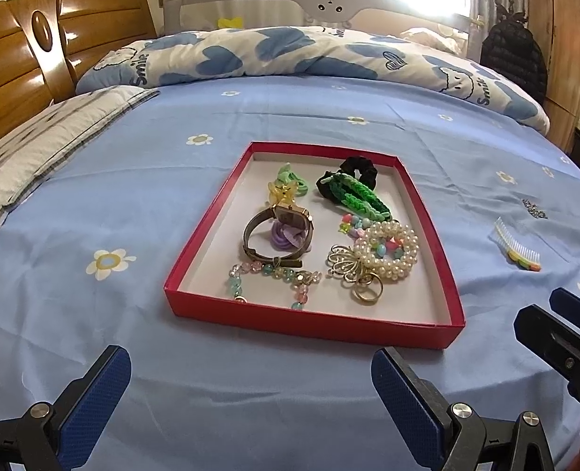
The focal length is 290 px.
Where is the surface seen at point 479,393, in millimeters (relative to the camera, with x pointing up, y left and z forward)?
(-102, -138, 147)

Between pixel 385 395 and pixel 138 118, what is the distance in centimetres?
71.7

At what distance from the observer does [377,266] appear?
23.3cm

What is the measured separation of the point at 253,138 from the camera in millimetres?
471

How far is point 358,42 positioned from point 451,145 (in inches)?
25.39

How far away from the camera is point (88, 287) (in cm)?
20.4

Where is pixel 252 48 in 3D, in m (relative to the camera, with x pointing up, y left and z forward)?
(0.628, 0.101, 0.820)

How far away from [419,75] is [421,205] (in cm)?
84.6

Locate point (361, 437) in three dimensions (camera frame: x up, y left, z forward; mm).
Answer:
(-114, -46, 135)

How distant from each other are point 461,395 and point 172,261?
25.4 centimetres

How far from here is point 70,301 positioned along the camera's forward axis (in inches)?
7.56

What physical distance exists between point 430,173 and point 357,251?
264 millimetres

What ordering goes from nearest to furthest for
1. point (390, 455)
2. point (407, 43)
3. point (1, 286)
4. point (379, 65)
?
point (390, 455) < point (1, 286) < point (379, 65) < point (407, 43)

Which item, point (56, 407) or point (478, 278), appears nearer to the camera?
point (56, 407)

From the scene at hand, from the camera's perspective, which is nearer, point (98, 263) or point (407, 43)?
point (98, 263)

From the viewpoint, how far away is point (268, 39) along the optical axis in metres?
0.827

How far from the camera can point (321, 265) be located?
9.76 inches

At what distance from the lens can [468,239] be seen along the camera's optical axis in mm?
296

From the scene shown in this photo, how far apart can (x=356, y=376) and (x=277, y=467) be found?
75 millimetres

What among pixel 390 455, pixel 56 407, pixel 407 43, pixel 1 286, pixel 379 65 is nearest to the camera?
pixel 56 407

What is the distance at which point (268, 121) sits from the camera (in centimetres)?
53.6

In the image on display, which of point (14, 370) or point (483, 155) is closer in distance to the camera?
point (14, 370)

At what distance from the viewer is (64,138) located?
0.446 metres
